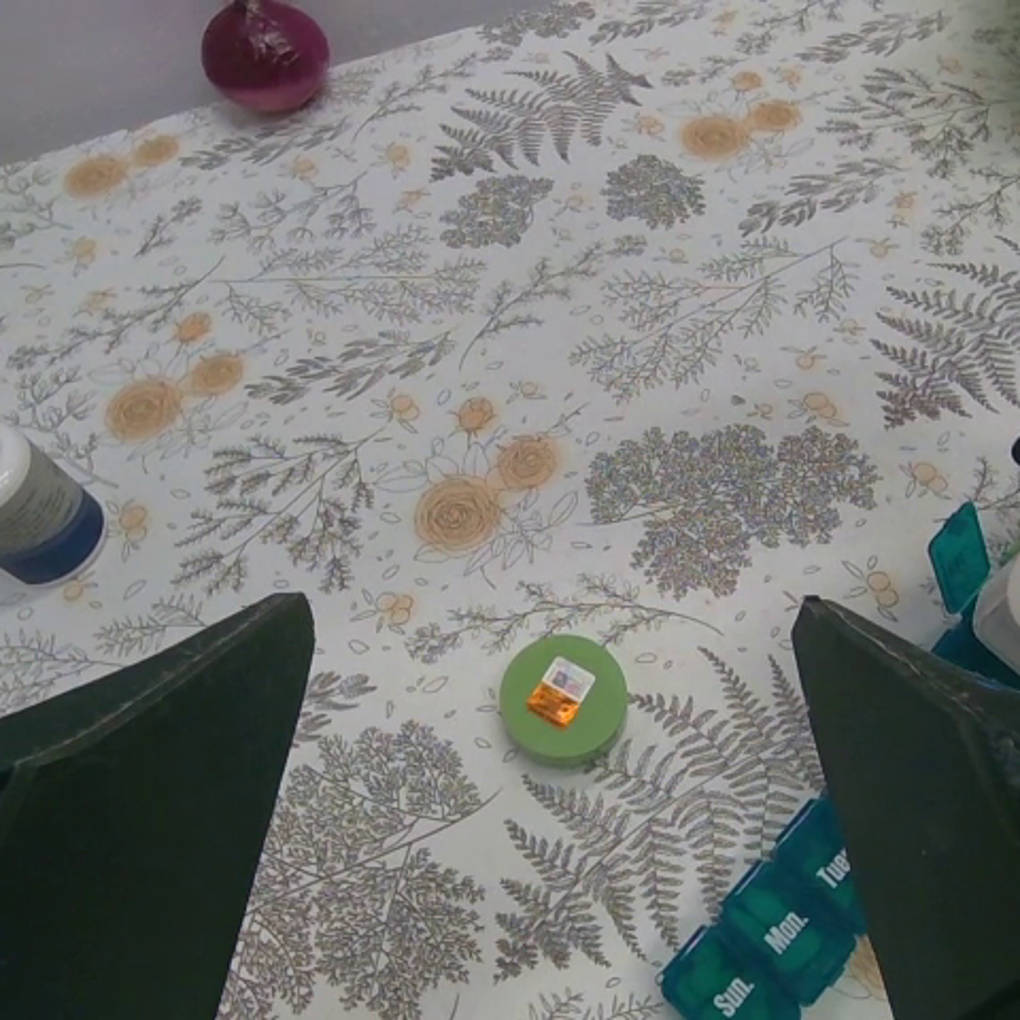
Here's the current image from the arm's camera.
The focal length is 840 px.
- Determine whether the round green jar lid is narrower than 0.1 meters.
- yes
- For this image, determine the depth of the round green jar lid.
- Estimated at 0.31 meters.
